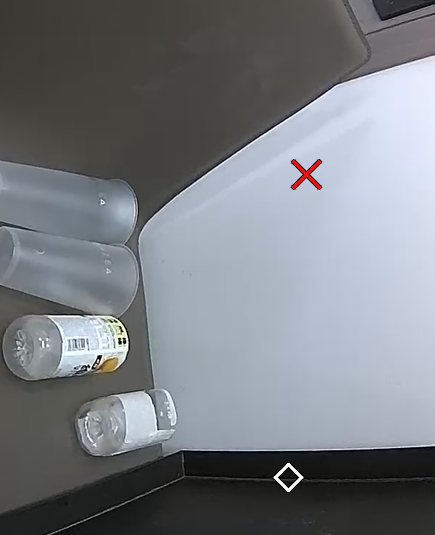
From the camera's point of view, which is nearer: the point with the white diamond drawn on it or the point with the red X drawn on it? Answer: The point with the white diamond drawn on it
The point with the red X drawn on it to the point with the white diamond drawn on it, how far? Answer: 366 millimeters
